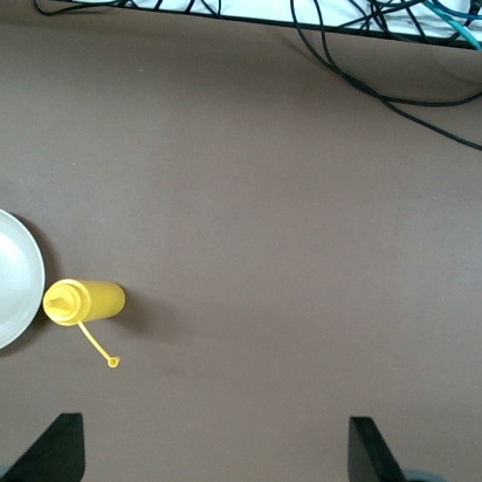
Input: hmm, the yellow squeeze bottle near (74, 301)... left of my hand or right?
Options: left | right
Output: left
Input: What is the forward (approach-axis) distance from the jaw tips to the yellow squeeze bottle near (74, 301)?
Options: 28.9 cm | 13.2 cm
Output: 28.9 cm
